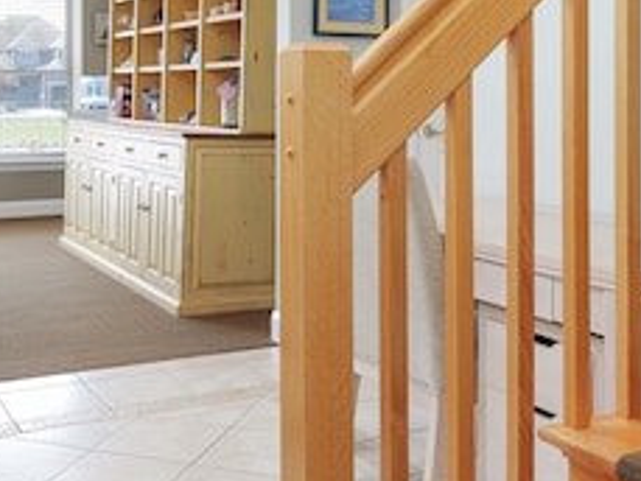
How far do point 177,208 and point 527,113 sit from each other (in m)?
3.65

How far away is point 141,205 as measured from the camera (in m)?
5.31

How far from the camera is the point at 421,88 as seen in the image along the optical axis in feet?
4.01

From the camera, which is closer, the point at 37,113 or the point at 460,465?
the point at 460,465

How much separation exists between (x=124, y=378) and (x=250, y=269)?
135cm

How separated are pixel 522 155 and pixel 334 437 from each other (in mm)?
455

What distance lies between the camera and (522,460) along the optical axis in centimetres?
144

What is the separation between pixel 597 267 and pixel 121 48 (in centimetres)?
574

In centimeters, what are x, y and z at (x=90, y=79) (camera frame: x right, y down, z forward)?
(-197, -138, 817)

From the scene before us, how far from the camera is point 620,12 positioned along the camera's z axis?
4.66 feet

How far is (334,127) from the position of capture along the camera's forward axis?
1163 millimetres

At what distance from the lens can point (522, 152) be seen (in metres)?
1.34

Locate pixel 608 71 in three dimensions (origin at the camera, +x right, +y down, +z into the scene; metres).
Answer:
(0.78, -0.47, 2.67)

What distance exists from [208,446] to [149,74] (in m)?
3.99

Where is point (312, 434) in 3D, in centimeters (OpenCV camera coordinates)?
(-1, 23, 121)

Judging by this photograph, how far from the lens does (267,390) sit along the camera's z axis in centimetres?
365

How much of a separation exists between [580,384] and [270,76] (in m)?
3.66

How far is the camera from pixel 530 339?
4.66 feet

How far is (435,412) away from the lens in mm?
2481
